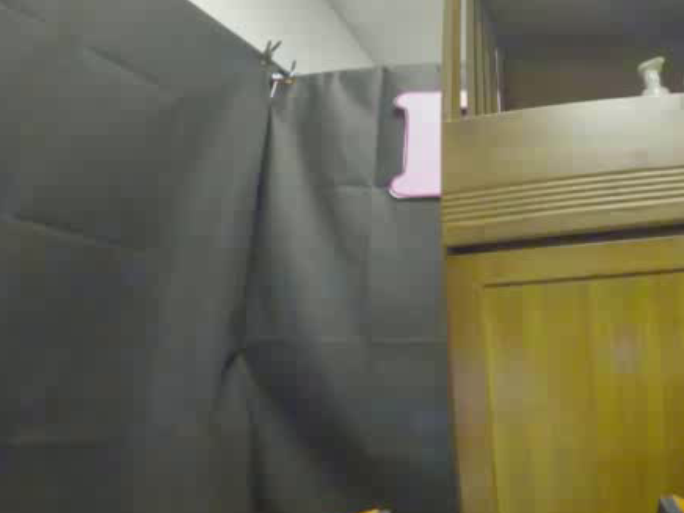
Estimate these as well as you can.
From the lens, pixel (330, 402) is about 31in away.
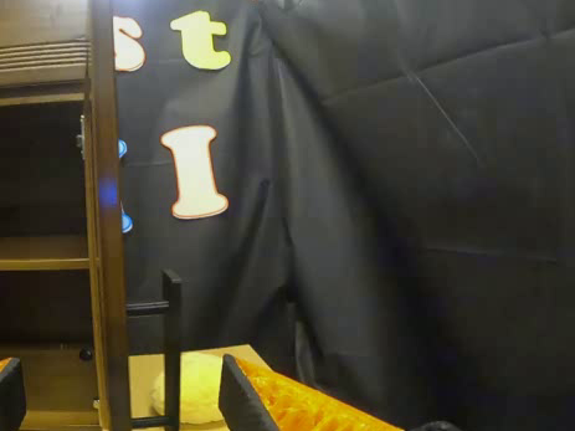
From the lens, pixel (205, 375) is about 25in away.
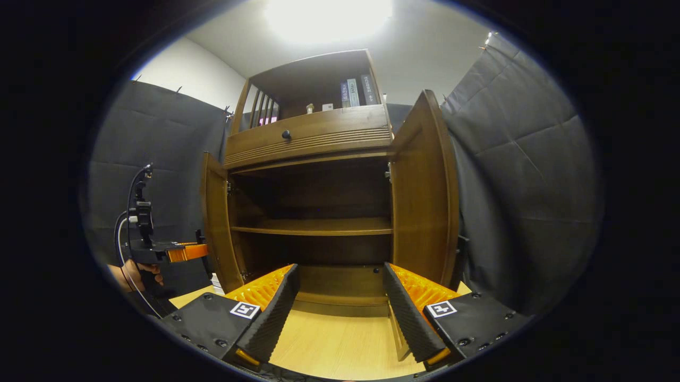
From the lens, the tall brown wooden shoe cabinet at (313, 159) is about 17in away.
